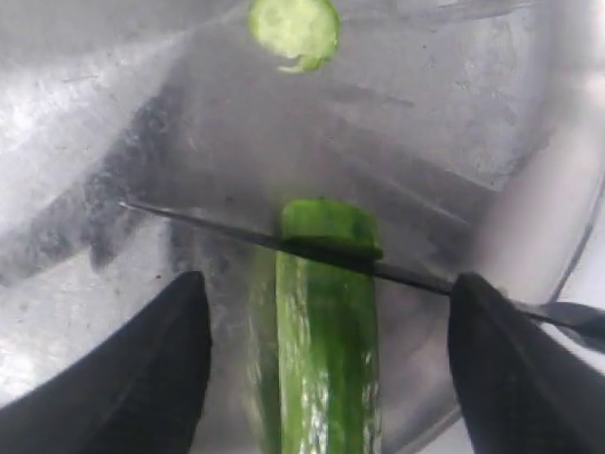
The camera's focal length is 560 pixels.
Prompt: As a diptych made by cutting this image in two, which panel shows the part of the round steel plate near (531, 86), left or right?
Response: right

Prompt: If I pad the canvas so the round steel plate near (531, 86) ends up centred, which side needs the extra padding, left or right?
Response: right

